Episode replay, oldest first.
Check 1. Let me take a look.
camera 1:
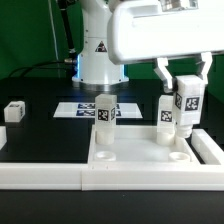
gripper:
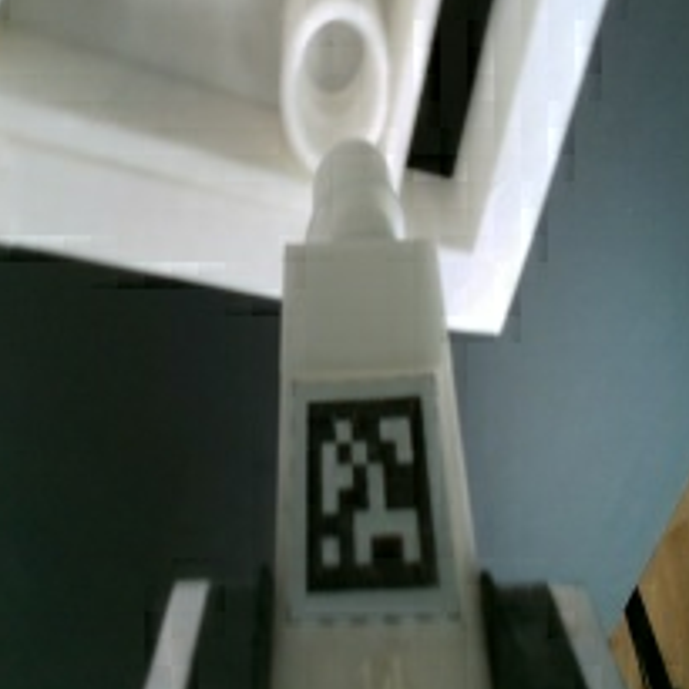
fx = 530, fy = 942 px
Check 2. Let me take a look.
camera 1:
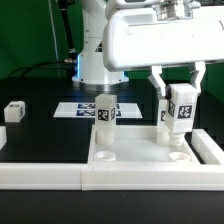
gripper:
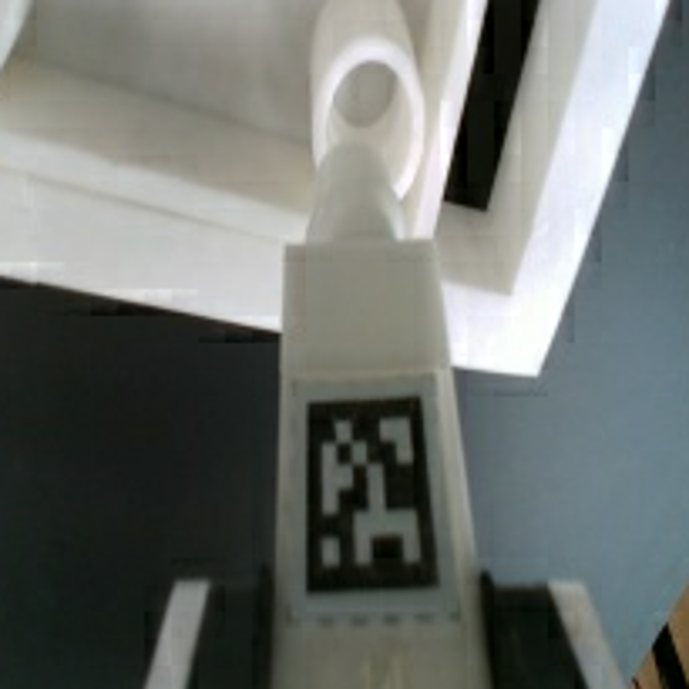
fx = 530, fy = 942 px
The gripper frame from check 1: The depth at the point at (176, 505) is 26 cm.
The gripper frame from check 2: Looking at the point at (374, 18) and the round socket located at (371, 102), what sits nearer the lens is the point at (374, 18).
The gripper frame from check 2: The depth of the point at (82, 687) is 30 cm.
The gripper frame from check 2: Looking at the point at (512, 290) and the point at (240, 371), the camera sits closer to the point at (512, 290).
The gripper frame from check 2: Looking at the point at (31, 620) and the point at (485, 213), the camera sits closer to the point at (485, 213).
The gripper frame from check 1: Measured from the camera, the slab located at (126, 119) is 16 cm away.
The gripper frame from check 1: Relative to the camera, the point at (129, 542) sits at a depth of 27 cm.
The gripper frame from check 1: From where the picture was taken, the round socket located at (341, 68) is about 19 cm away.
